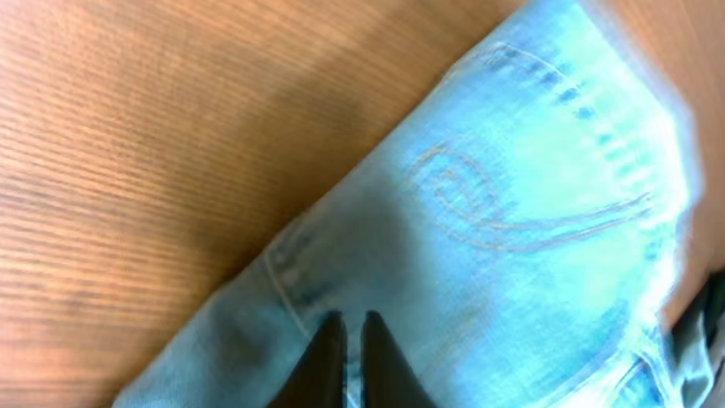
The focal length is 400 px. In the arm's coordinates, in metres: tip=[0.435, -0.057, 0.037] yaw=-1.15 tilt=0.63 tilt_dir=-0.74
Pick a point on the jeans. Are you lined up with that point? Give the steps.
Jeans: pixel (496, 232)
Going straight down, the gripper lands at: (277, 264)
Gap right in the image ~ 0.104 m
Gap up in the image ~ -0.006 m (measured parallel to the ground, though from here the point appears above the landing spot)
Image right, in the arm's axes = (cos(yaw), sin(yaw)) = (cos(-1.15), sin(-1.15)) = (0.408, -0.913)
Image up, in the arm's axes = (-sin(yaw), cos(yaw)) = (0.913, 0.408)
Move = gap right * image right + gap up * image up = 0.104 * (0.408, -0.913) + (-0.006) * (0.913, 0.408) = (0.037, -0.097) m
Target = tip + move = (0.435, -0.057) + (0.037, -0.097) = (0.472, -0.154) m
Distance to move = sqrt(0.037**2 + (-0.097)**2) = 0.104 m
Lined up (within 0.02 m)? 0.104 >= 0.02, so no
